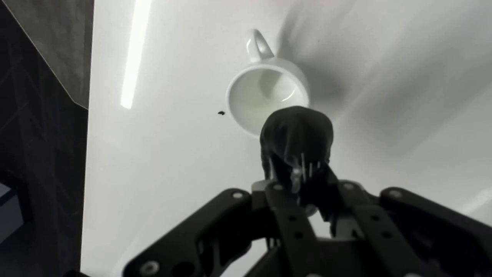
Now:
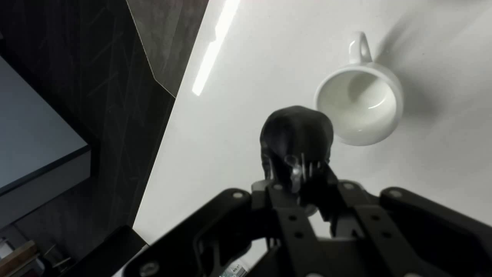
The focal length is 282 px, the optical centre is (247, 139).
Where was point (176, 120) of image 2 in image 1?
[95, 149]
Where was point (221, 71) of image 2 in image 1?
[130, 89]
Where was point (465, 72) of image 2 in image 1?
[357, 52]
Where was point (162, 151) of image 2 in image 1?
[89, 184]
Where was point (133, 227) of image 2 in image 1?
[81, 270]
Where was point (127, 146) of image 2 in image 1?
[59, 179]
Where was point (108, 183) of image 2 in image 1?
[48, 225]
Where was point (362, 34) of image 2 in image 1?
[256, 31]
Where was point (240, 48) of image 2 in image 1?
[143, 62]
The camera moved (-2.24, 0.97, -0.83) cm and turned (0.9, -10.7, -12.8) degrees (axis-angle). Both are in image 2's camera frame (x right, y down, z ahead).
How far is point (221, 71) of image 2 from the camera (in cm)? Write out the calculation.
In image 1: (130, 89)
Lens distortion: small
With the camera's turn undone = (130, 89) rotated by (-0.9, 10.7, 12.8) degrees = (200, 78)
Parallax in x = 200 - 221 = -21 px
Pixels from centre = 200 - 247 = -47 px
Depth = (focal length * move right - pixels from centre * move ahead) / parallax = (282 * (-2.24) - (-47) * (-0.83)) / (-21) = (-631.68 - 39.01) / (-21) = -670.69 / (-21) = 31.9 cm
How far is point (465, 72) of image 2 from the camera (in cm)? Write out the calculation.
In image 1: (357, 52)
Lens distortion: small
With the camera's turn undone = (357, 52) rotated by (-0.9, 10.7, 12.8) degrees = (441, 83)
Parallax in x = 441 - 465 = -24 px
Pixels from centre = 441 - 247 = 194 px
Depth = (focal length * move right - pixels from centre * move ahead) / parallax = (282 * (-2.24) - 194 * (-0.83)) / (-24) = (-631.68 - (-161.02)) / (-24) = -470.66 / (-24) = 19.6 cm
